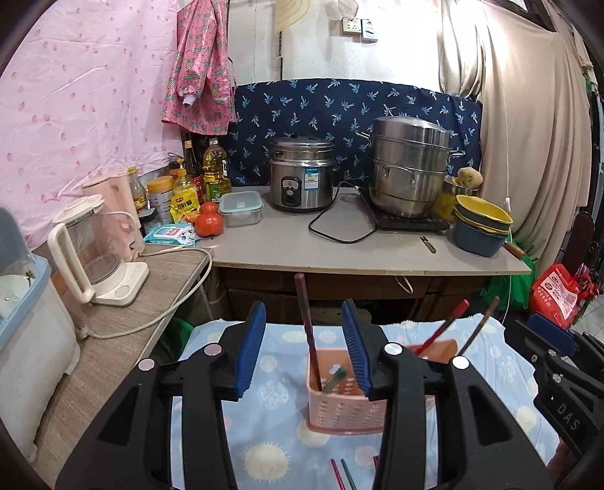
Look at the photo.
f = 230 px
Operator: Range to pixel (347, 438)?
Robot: From where the picture was taken, pixel (347, 438) is about 24.2 cm away.
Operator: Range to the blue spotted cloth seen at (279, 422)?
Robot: From where the picture was taken, the blue spotted cloth seen at (279, 422) is about 26.9 cm away.
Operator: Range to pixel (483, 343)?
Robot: From where the picture was taken, pixel (483, 343) is about 33.5 cm away.
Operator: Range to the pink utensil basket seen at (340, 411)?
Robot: From where the picture was taken, the pink utensil basket seen at (340, 411) is about 21.0 cm away.
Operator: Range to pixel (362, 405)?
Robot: From where the picture was taken, pixel (362, 405) is about 19.7 cm away.
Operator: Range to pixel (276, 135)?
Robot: From where the picture was taken, pixel (276, 135) is about 96.4 cm away.
